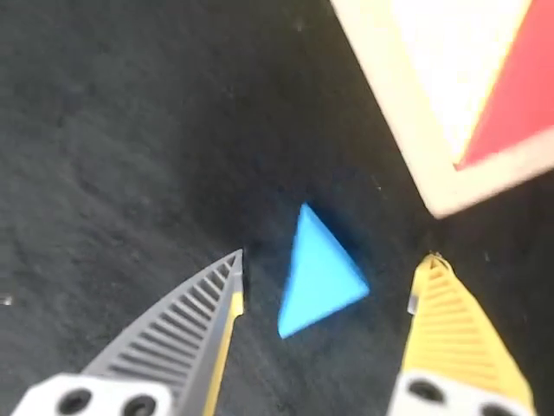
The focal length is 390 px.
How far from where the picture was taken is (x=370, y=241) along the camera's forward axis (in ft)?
0.404

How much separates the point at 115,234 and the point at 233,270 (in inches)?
1.84

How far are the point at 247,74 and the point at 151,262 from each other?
0.231ft

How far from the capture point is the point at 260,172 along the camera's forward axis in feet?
0.400

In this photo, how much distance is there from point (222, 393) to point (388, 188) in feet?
0.324

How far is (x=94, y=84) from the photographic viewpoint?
0.117 meters

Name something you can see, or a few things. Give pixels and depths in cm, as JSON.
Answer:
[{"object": "small light-blue triangle", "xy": [319, 274], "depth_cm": 11.6}]

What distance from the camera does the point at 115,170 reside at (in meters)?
0.126

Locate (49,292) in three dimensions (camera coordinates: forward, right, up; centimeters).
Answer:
(14.2, -7.8, -3.2)

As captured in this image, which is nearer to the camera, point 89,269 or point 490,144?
point 490,144

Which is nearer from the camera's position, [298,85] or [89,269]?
[298,85]

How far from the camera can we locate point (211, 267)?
0.371 feet

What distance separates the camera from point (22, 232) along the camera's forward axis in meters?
0.136

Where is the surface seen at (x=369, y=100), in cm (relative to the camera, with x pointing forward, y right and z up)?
(11.0, 2.8, 2.9)

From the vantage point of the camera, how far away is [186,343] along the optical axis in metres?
0.088

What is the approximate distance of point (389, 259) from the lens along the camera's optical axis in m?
0.125

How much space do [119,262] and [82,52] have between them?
0.222 feet
